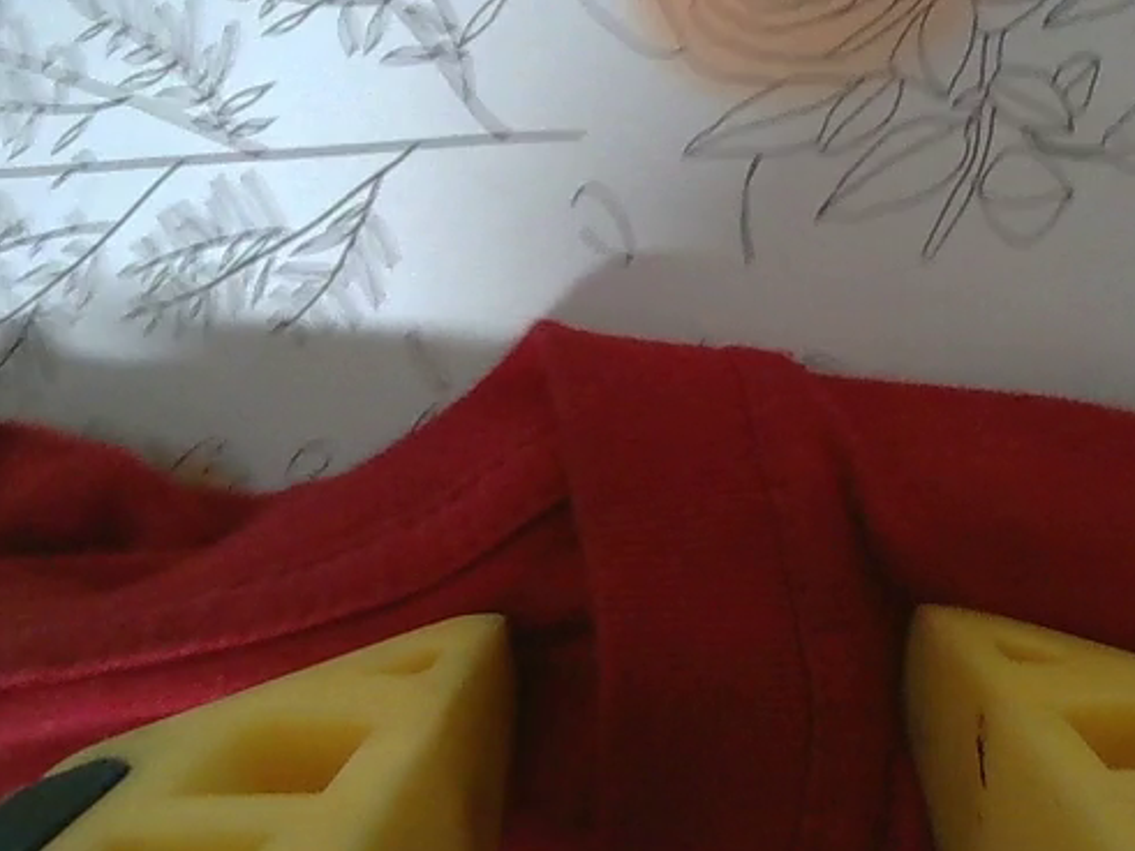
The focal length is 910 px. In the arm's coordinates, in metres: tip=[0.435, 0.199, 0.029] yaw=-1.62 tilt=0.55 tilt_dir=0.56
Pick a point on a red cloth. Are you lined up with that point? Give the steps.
Red cloth: pixel (706, 530)
Spot straight below the gripper: (716, 653)
Error right in the image: about 0.000 m
Error up in the image: about 0.014 m
Image right, in the arm's axes = (cos(yaw), sin(yaw)) = (cos(-1.62), sin(-1.62)) = (-0.049, -0.999)
Image up, in the arm's axes = (-sin(yaw), cos(yaw)) = (0.999, -0.049)
Move = error right * image right + error up * image up = 0.000 * (-0.049, -0.999) + 0.014 * (0.999, -0.049) = (0.014, -0.001) m
New position = tip + move = (0.435, 0.199) + (0.014, -0.001) = (0.449, 0.198) m
Length of the move = sqrt(0.014^2 + (-0.001)^2) = 0.014 m
Lined up (within 0.02 m)? 0.014 < 0.02, so yes
